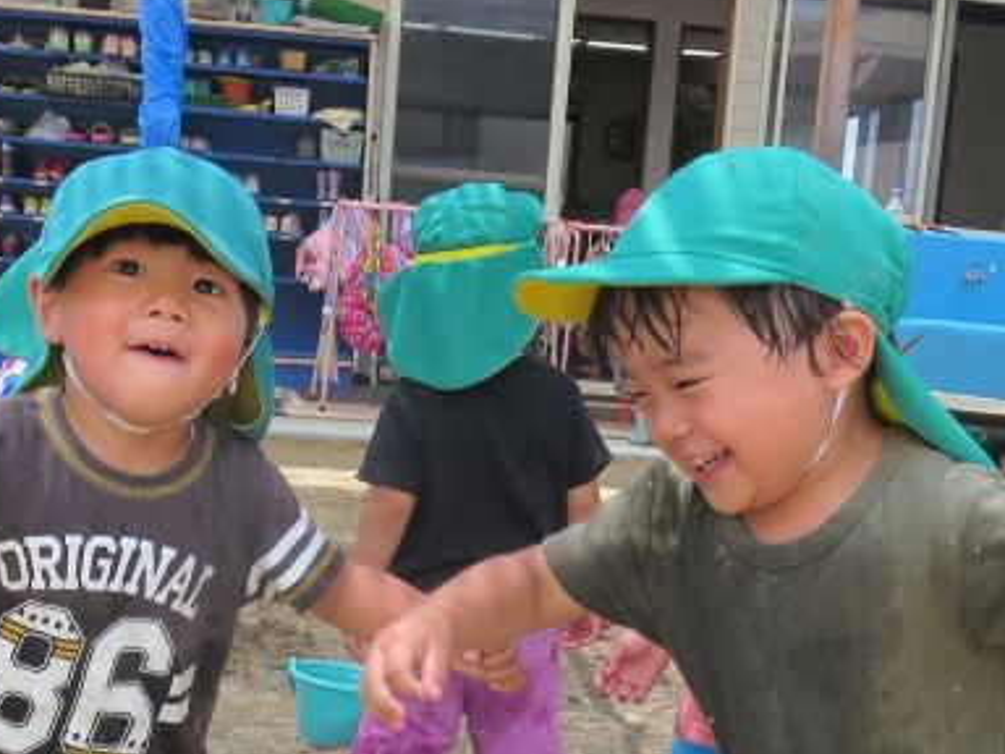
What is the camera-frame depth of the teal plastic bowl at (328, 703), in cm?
472.3
